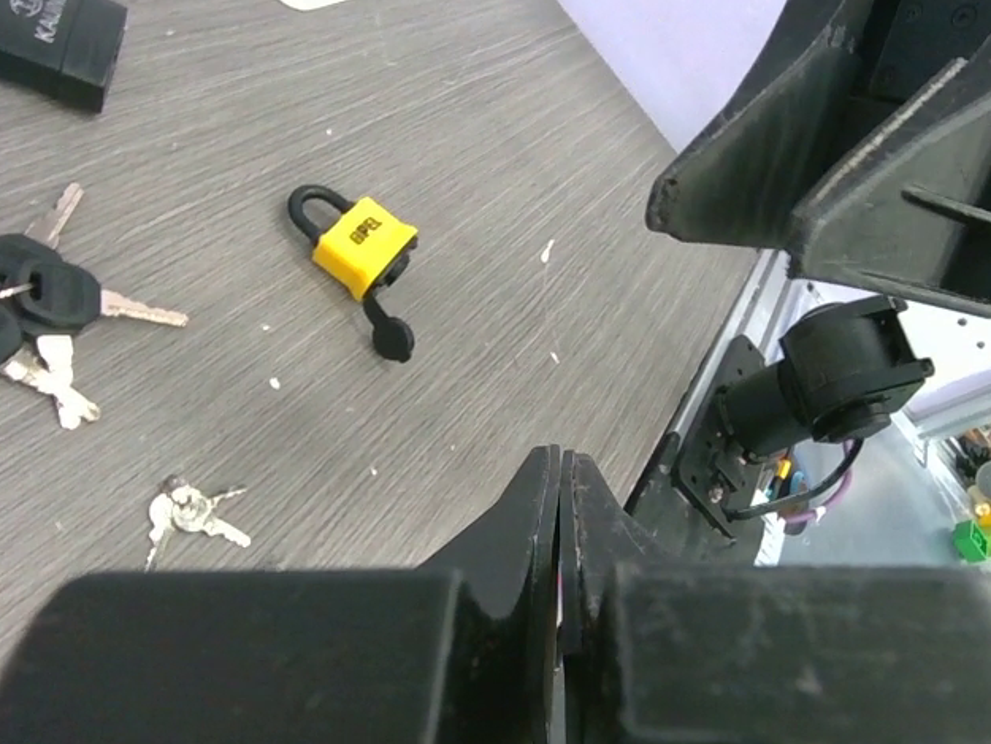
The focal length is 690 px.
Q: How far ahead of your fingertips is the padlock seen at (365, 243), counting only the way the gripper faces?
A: Close to 20.2 centimeters.
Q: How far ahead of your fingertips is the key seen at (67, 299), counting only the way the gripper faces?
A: Close to 11.2 centimeters.
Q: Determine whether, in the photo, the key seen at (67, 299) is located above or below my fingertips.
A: The key seen at (67, 299) appears above the fingertips in the photo.
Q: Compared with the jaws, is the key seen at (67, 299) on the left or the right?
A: Easy: left.
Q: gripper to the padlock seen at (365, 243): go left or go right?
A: Left, I think.
